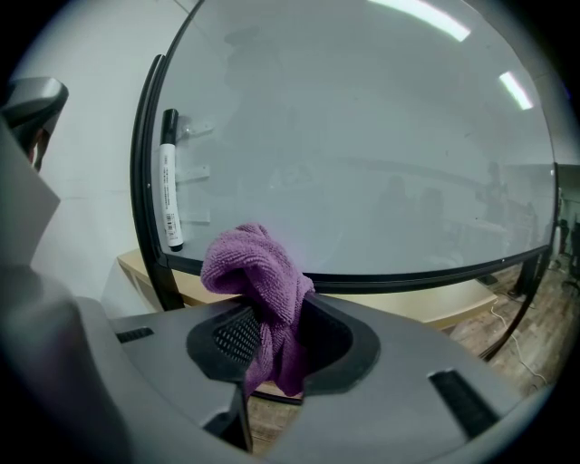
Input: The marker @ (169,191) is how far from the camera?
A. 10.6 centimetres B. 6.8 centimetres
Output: A
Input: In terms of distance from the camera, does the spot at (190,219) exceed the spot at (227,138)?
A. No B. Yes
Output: B
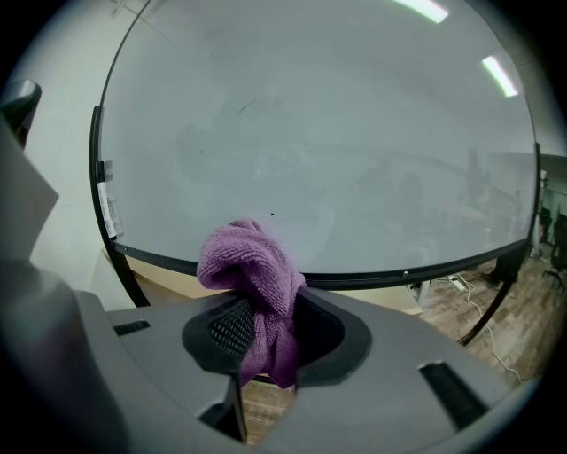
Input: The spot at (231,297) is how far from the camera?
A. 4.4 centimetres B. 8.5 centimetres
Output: B
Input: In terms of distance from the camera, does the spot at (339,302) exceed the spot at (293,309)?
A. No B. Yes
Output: A
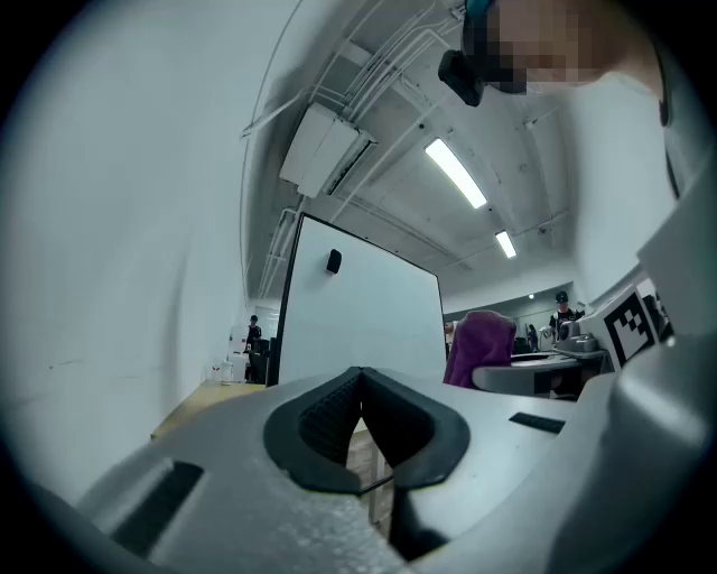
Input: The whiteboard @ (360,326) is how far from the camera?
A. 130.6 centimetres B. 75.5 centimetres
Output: B
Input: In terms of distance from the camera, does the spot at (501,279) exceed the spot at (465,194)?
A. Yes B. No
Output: A
